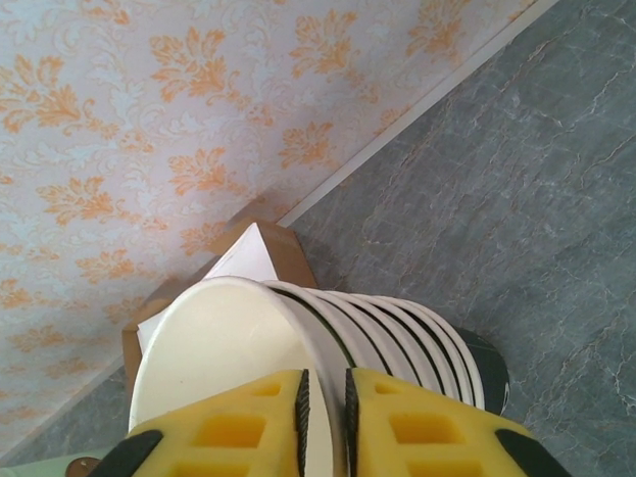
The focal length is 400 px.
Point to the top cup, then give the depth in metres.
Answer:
[221, 351], 0.131 metres

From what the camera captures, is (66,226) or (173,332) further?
(66,226)

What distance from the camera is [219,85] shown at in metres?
0.280

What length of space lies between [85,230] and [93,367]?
28.6 centimetres

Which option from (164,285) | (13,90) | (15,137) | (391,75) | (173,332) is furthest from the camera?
(164,285)

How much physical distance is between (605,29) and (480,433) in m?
0.320

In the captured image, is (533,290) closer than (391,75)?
Yes

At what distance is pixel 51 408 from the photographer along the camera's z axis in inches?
23.04

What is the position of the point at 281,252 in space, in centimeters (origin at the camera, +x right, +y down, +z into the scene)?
(-3.1, 1.2, 33.7)

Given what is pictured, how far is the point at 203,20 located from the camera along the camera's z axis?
241 mm

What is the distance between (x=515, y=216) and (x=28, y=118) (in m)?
0.325

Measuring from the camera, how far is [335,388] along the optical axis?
8.3cm

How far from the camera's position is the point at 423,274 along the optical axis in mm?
305

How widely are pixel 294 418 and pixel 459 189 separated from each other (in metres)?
0.264

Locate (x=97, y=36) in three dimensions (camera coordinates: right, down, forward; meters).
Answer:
(-0.126, -0.115, 0.227)

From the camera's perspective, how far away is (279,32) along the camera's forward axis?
26.4 cm

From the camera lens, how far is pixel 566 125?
0.269 metres

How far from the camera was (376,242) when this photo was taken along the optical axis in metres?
0.335
